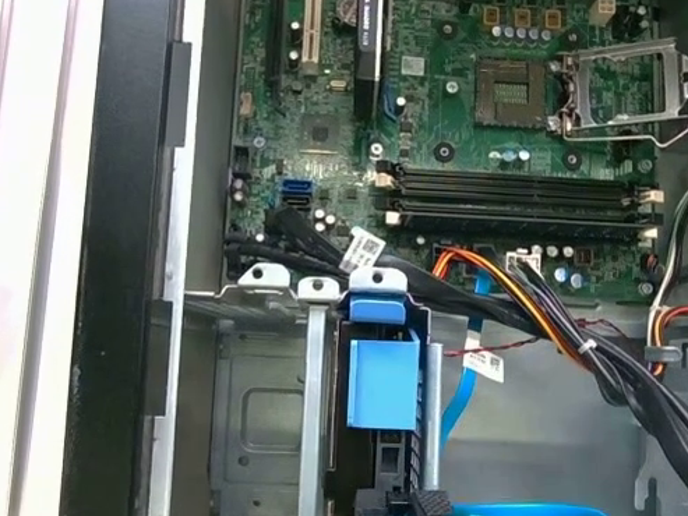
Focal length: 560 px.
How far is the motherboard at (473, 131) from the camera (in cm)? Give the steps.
Physical size ≈ 22.7 cm
Edges: (235, 131), (630, 131)
Size in the image = 630 - 235 = 395 px
Depth = focal length · physical size / size in the image = 560 · 22.7 / 395 = 32.2 cm
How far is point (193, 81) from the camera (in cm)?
16.2
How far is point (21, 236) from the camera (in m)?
0.325
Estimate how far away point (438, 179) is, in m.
0.310
